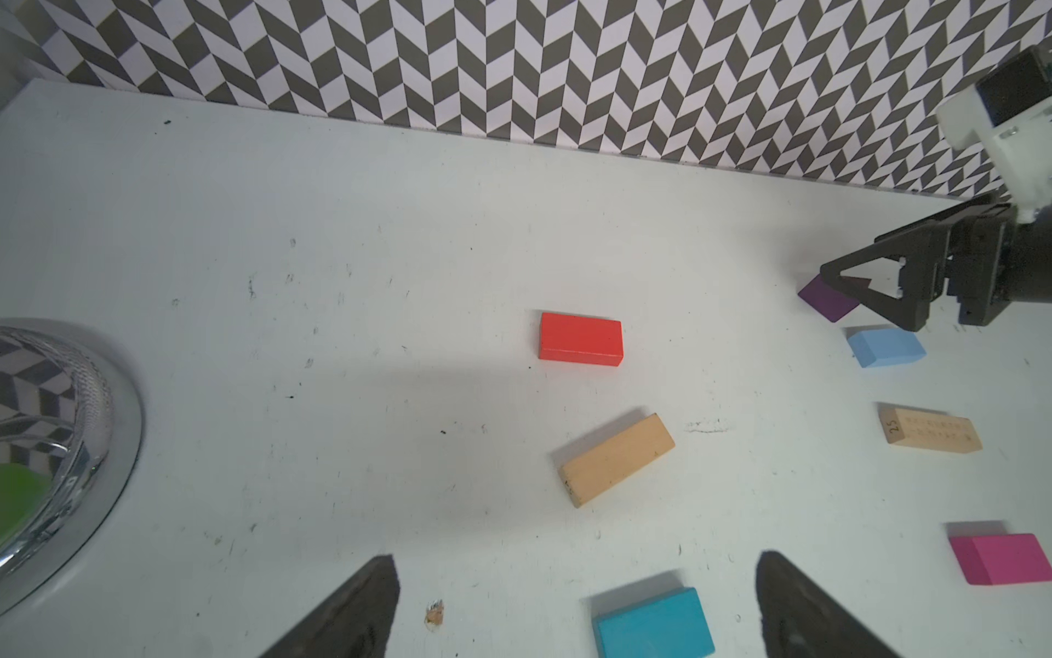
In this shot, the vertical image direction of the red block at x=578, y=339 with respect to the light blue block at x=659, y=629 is up.
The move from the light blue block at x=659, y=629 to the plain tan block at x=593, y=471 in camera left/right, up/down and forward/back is 3.0 cm to the left, 6.6 cm up and 3.1 cm forward.
